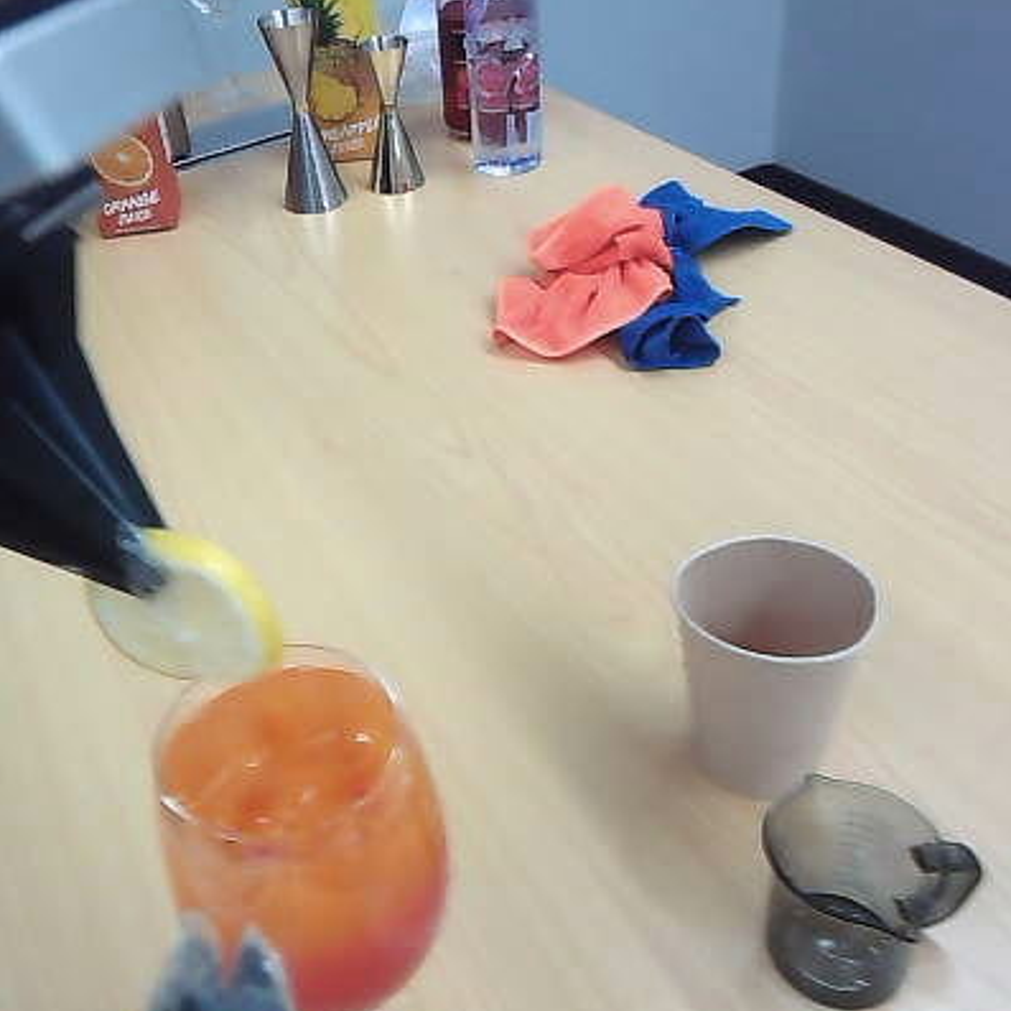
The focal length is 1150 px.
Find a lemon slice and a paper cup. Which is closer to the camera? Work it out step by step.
Lemon slice: at (207, 622), depth ≈ 28.8 cm
Paper cup: at (777, 609), depth ≈ 49.1 cm
Comparison: 28.8 < 49.1
Answer: lemon slice
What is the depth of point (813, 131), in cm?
251.8
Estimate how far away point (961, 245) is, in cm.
222.6
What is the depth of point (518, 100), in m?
1.027
